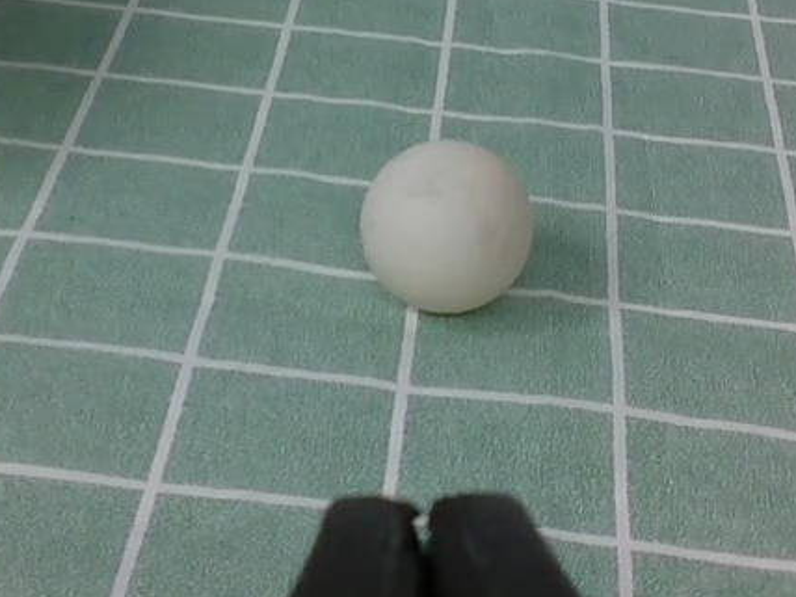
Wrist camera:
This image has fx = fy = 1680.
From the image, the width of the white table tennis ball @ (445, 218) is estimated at 4.0 centimeters.
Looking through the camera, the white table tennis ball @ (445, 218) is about 38.0 centimeters away.
